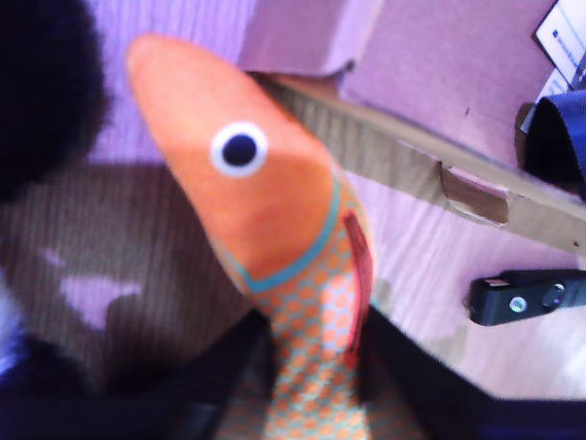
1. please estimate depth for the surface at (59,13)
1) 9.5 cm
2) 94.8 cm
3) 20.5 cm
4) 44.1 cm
1
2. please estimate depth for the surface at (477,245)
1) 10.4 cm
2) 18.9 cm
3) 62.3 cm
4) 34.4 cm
2
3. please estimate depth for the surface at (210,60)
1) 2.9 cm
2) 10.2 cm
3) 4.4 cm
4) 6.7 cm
2
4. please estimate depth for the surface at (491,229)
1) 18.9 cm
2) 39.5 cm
1
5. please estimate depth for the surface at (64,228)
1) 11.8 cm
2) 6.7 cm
1
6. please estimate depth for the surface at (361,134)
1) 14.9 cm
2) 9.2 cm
1
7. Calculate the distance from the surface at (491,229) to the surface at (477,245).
0.9 cm.
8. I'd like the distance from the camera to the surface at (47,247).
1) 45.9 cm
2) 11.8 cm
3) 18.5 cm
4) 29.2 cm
2
